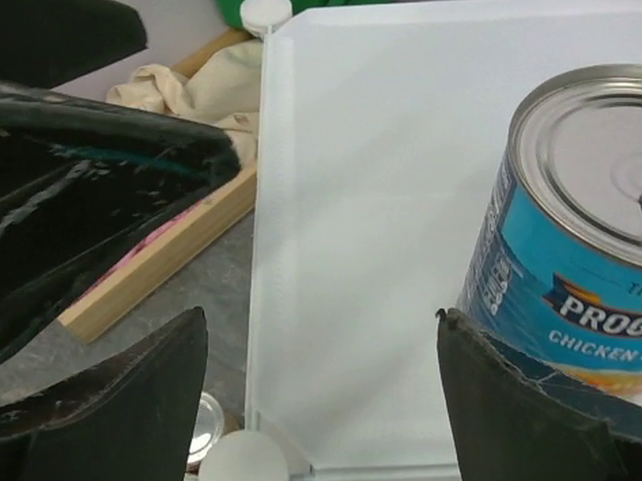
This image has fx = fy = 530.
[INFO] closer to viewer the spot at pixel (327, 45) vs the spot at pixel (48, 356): spot at pixel (327, 45)
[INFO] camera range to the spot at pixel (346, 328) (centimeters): 24
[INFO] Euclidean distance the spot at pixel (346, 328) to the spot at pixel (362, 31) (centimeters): 21
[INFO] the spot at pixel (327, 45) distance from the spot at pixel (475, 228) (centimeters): 16
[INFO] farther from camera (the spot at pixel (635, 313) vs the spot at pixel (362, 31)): spot at pixel (362, 31)
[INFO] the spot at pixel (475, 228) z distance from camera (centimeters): 27
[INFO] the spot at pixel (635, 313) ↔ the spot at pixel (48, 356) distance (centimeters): 60
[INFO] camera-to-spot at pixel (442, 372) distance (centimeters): 14
